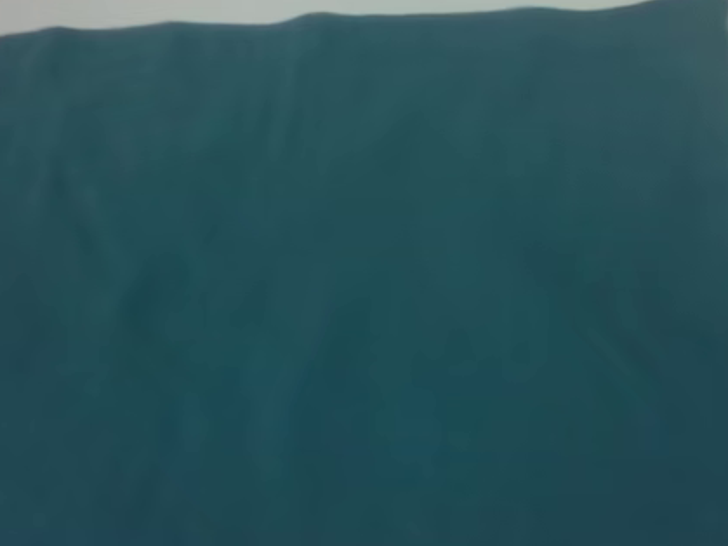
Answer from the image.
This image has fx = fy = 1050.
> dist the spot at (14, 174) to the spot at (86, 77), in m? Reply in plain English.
About 0.057 m apart.
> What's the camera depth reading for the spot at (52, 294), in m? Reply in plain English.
The camera is 0.356 m from the spot at (52, 294).
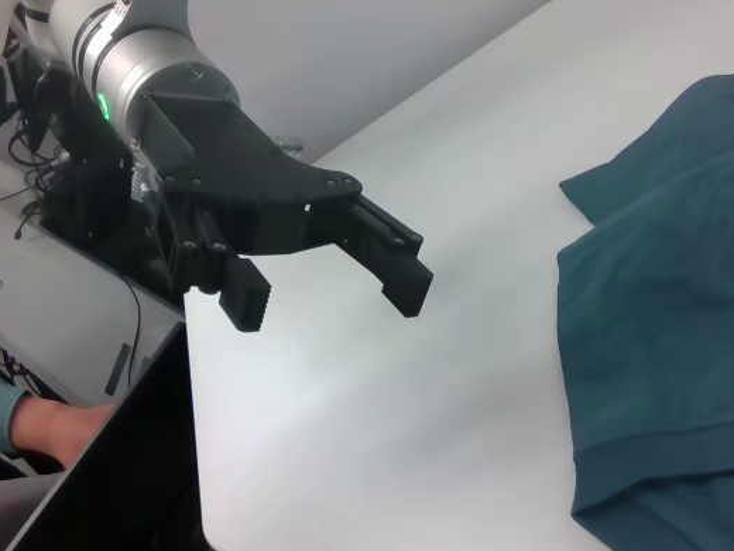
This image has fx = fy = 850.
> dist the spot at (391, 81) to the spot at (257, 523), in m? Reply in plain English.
About 0.527 m apart.
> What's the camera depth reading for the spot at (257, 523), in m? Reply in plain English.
The camera is 0.447 m from the spot at (257, 523).
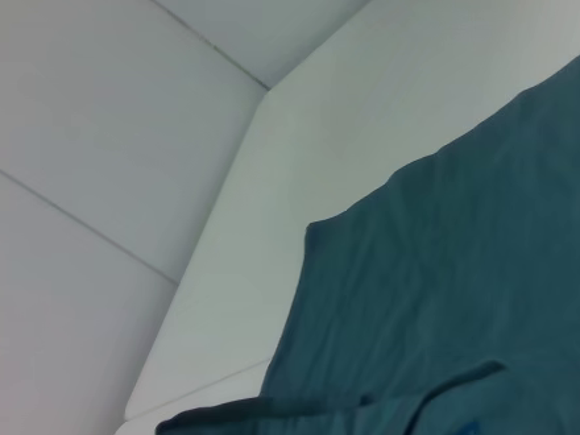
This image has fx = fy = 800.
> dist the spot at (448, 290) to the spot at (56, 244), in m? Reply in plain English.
About 0.638 m apart.
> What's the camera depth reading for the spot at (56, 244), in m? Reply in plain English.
The camera is 1.030 m from the spot at (56, 244).
